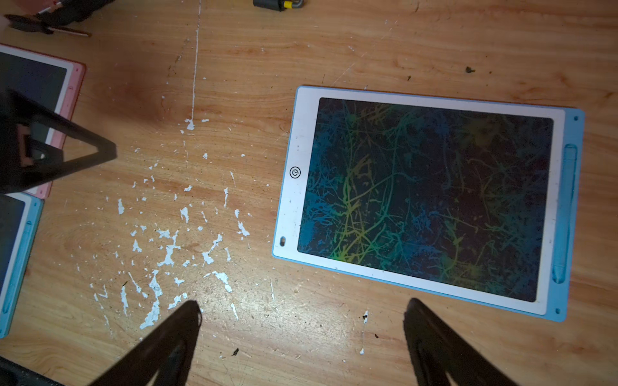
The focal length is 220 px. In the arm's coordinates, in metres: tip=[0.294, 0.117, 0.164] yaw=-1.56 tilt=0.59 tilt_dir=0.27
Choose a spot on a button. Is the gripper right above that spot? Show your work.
Button: pixel (294, 172)
Going straight down, the gripper lands at: (326, 254)
Offset right in the image ≈ -0.036 m
Offset up in the image ≈ 0.084 m
Image right, in the arm's axes = (cos(yaw), sin(yaw)) = (cos(-1.56), sin(-1.56)) = (0.011, -1.000)
Image up, in the arm's axes = (-sin(yaw), cos(yaw)) = (1.000, 0.011)
Move = offset right × image right + offset up × image up = -0.036 × (0.011, -1.000) + 0.084 × (1.000, 0.011) = (0.084, 0.037) m
Goal = tip + move = (0.294, 0.117) + (0.084, 0.037) = (0.378, 0.154) m
Length of the move = √(0.084² + 0.037²) = 0.092 m
Lined up (within 0.02 m)? 0.092 ≥ 0.02, so no
